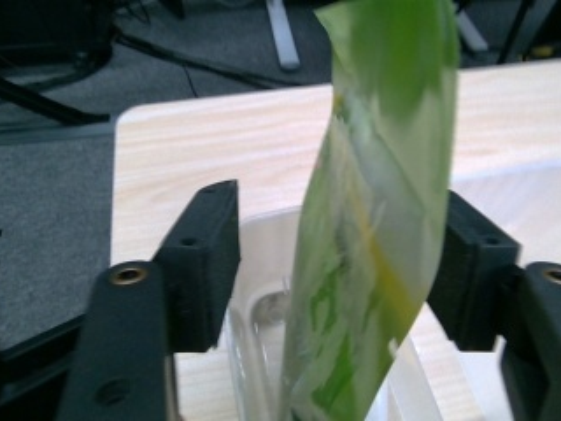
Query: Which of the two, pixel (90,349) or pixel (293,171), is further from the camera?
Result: pixel (293,171)
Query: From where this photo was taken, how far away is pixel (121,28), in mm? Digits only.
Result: 1448
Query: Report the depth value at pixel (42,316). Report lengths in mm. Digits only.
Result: 894
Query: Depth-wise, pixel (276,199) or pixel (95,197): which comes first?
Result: pixel (276,199)
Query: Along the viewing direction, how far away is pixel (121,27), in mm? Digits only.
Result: 1455
